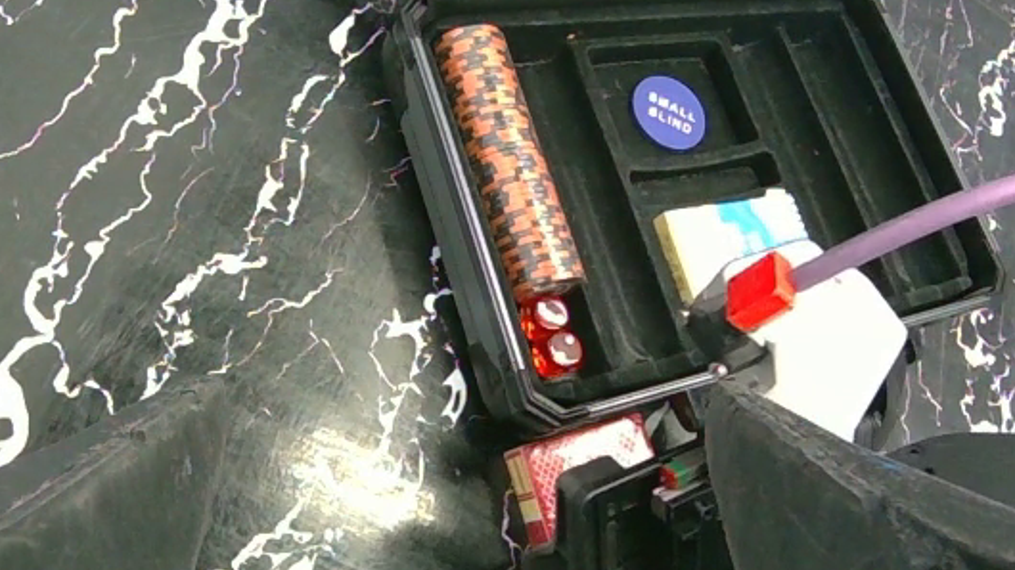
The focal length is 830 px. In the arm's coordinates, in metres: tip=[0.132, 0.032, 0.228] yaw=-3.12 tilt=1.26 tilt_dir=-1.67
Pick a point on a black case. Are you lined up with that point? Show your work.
Black case: at (751, 20)
Going straight down, the gripper lands at: (283, 520)
Offset right in the image ≈ 0.242 m
Offset up in the image ≈ 0.292 m
Image right, in the arm's axes = (cos(yaw), sin(yaw)) = (cos(-3.12), sin(-3.12)) = (-1.000, -0.022)
Image up, in the arm's axes = (-sin(yaw), cos(yaw)) = (0.022, -1.000)
Move = offset right · image right + offset up · image up = 0.242 · (-1.000, -0.022) + 0.292 · (0.022, -1.000) = (-0.236, -0.297) m
Target = tip + move = (0.132, 0.032) + (-0.236, -0.297) = (-0.104, -0.265) m
Distance to move = √((-0.236)² + (-0.297)²) = 0.379 m
Lined up (within 0.02 m)? 0.379 ≥ 0.02, so no
